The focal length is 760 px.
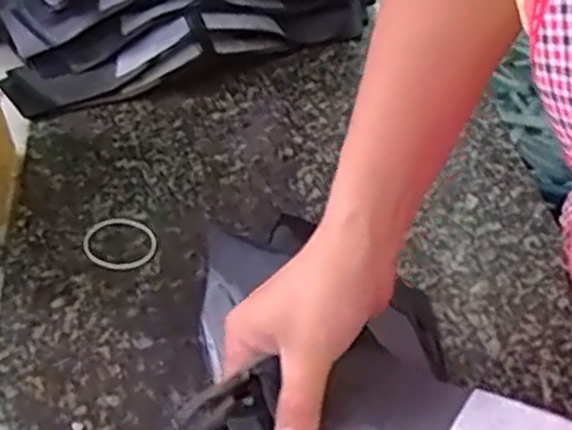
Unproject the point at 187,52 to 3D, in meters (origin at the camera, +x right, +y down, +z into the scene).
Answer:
(-0.081, -0.133, 0.609)

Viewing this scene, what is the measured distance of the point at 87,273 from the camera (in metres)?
0.522

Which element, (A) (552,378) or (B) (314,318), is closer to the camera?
(B) (314,318)

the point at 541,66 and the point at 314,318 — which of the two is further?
the point at 314,318

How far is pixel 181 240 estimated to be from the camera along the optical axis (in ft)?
1.763

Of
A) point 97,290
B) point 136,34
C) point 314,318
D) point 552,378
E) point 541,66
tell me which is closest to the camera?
point 541,66

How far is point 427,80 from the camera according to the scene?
36.2 centimetres

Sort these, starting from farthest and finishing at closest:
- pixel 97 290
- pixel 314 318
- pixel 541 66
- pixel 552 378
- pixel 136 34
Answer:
pixel 136 34 > pixel 97 290 > pixel 552 378 > pixel 314 318 > pixel 541 66

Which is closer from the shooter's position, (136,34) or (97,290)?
(97,290)

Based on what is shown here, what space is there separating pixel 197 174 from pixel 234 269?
4.87 inches

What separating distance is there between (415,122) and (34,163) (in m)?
0.337

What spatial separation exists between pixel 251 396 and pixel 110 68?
355mm

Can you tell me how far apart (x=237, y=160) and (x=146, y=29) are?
138 mm

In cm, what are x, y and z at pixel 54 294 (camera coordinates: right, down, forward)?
(-15.3, 5.1, 51.1)

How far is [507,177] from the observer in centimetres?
56.4

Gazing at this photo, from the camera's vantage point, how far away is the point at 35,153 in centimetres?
59.0

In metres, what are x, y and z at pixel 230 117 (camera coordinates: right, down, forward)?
(-0.046, -0.080, 0.610)

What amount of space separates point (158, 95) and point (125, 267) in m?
0.164

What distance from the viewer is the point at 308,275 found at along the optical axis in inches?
14.45

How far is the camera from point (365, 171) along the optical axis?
1.199 feet

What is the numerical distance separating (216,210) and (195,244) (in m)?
0.034

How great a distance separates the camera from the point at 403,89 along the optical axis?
0.364 metres

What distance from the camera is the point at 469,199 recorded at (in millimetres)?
550
